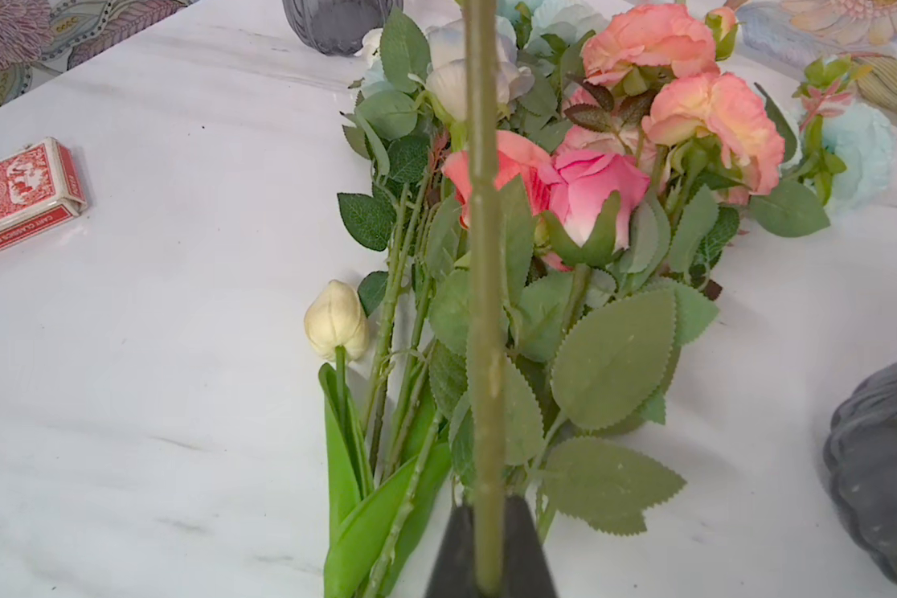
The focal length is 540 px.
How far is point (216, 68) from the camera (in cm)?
47.1
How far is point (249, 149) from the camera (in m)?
0.417
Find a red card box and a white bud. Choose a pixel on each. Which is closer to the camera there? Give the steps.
Red card box: at (23, 194), depth: about 37.3 cm
White bud: at (333, 318), depth: about 29.6 cm
Comparison: 29.6 < 37.3
Closer to the camera: white bud
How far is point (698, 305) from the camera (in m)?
0.247
